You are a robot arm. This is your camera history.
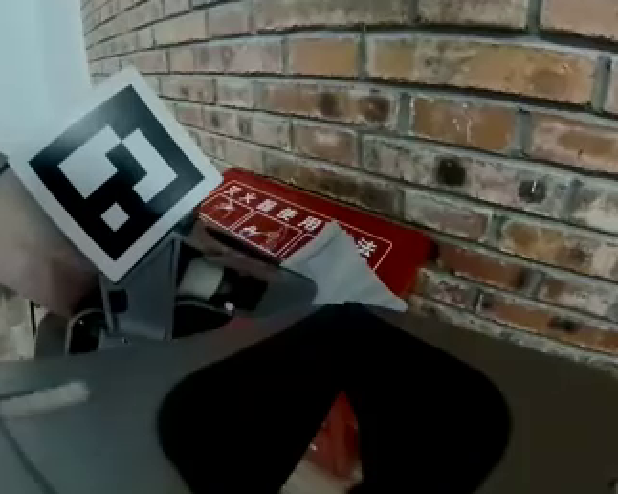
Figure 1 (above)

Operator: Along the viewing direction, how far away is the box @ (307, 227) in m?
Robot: 0.356 m
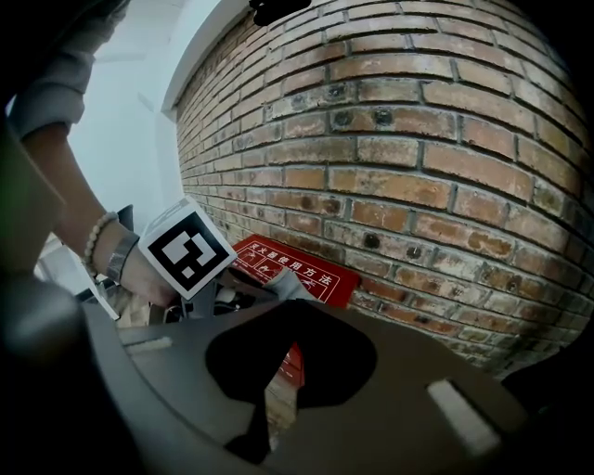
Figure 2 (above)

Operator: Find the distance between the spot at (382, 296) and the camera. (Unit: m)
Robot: 0.297 m
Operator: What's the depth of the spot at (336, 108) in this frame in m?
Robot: 0.220 m
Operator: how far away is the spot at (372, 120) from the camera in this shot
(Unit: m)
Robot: 0.194 m
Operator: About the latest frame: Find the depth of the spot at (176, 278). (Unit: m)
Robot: 0.094 m
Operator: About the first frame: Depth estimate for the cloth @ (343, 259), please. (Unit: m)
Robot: 0.232 m
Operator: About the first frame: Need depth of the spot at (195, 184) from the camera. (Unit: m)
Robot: 0.120 m
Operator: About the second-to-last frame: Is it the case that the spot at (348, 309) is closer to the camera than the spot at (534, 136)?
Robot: yes
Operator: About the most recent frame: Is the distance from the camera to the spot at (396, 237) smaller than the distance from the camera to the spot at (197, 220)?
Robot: no
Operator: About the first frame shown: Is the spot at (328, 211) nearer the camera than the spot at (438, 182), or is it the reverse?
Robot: the spot at (438, 182)
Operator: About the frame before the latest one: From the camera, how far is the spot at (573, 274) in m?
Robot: 0.255 m
